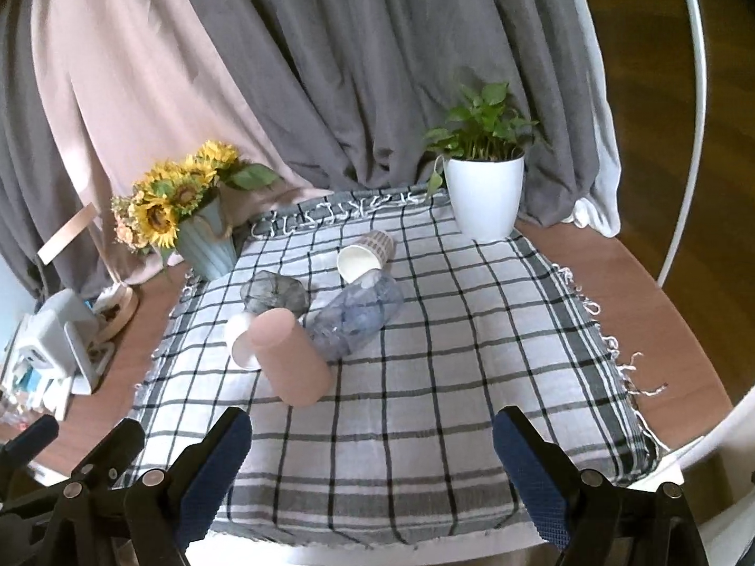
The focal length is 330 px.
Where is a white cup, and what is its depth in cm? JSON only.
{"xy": [373, 248], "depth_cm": 47.9}
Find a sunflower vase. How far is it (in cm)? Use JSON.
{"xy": [203, 246], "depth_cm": 56.9}
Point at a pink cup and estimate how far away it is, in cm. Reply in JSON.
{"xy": [297, 375], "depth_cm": 34.6}
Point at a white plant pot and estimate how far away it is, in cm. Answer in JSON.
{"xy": [485, 191], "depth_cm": 45.9}
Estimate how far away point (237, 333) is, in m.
0.395
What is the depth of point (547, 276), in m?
0.439
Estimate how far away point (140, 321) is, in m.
0.606
